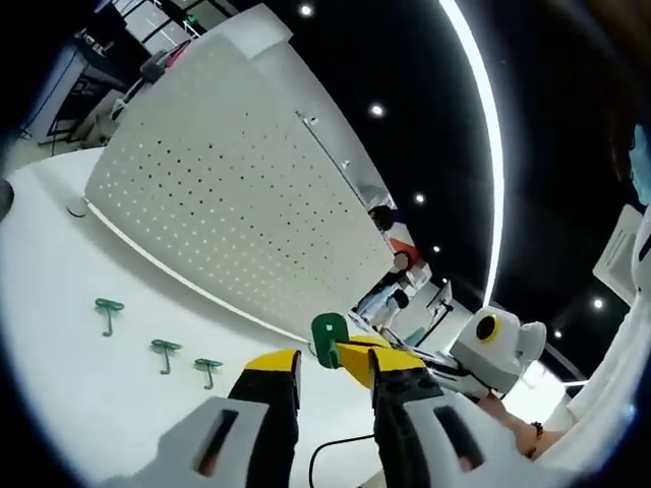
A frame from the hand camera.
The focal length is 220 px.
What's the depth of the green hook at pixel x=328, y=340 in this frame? Approx. 140 mm.
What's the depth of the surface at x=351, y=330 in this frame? Approx. 1200 mm.
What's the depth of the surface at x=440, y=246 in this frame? Approx. 4166 mm.
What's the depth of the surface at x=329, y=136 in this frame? Approx. 2756 mm.
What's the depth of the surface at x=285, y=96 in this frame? Approx. 2184 mm.
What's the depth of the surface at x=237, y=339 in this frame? Approx. 362 mm.
